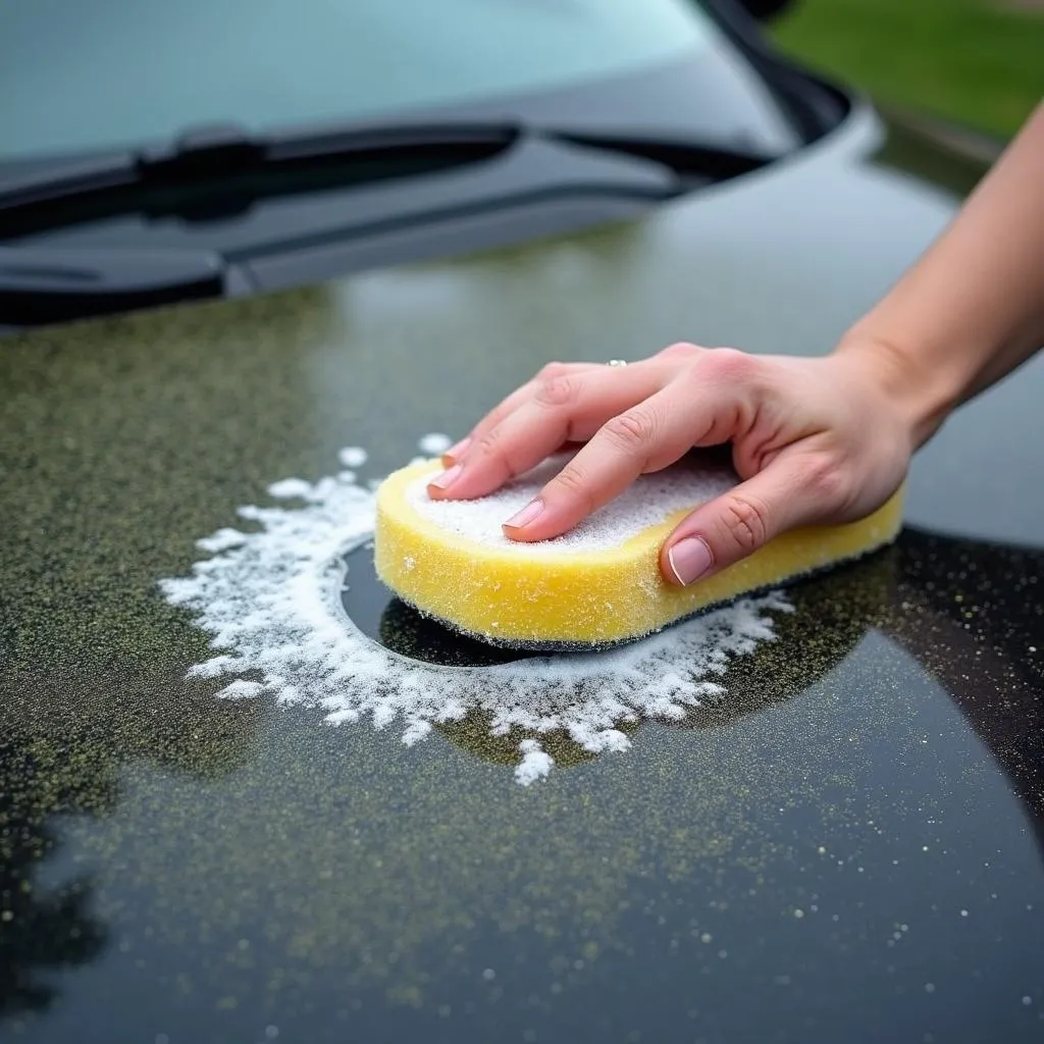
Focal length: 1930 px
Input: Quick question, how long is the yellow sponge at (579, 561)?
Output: 18.5cm.
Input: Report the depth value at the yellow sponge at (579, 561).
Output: 66.9cm.
